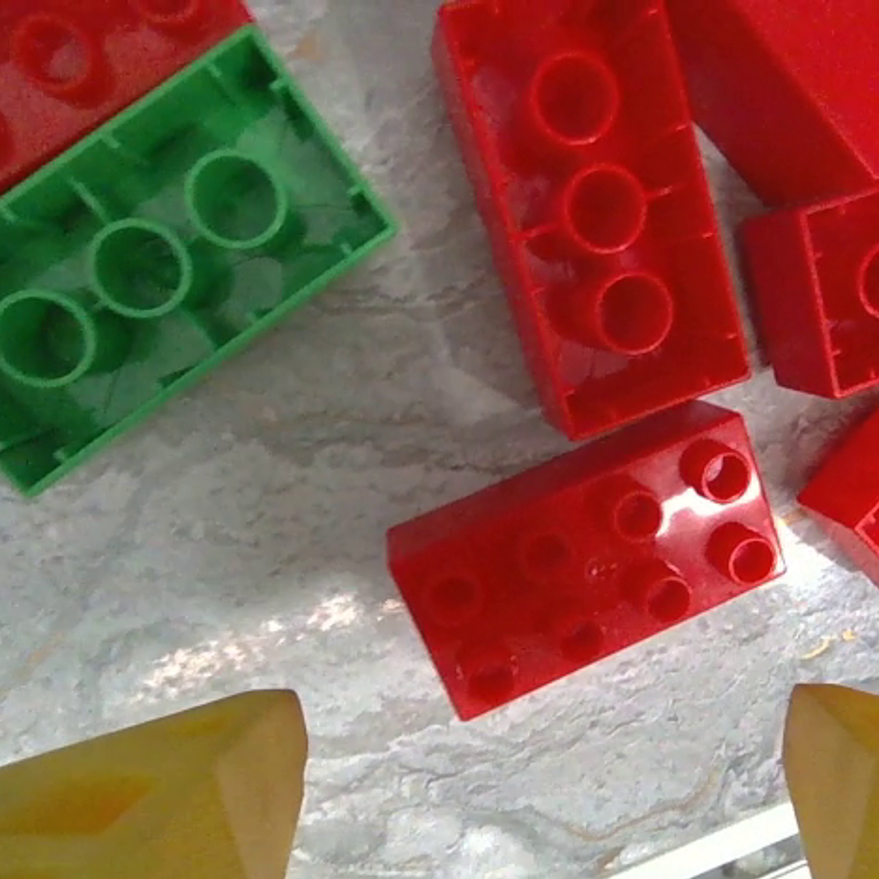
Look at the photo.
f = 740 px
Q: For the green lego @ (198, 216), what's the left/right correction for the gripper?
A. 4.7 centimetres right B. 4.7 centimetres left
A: B. 4.7 centimetres left
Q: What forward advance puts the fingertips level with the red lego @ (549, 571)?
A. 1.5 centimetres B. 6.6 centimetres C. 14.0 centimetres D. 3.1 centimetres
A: D. 3.1 centimetres
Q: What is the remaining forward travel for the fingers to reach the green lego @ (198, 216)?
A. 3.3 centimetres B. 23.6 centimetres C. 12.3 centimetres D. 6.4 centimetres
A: A. 3.3 centimetres
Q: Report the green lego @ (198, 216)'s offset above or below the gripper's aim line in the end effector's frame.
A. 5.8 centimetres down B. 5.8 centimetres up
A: B. 5.8 centimetres up
